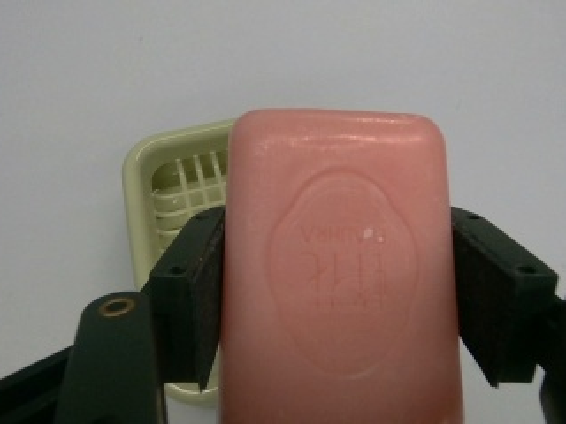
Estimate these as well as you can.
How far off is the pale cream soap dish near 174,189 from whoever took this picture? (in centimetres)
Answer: 19 cm
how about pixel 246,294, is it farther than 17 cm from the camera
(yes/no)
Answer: no
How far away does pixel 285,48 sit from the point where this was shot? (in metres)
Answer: 0.26 m
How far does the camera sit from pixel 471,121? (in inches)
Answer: 9 in
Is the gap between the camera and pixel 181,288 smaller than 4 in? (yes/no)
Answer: yes
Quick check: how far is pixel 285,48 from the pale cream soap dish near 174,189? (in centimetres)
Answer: 13 cm
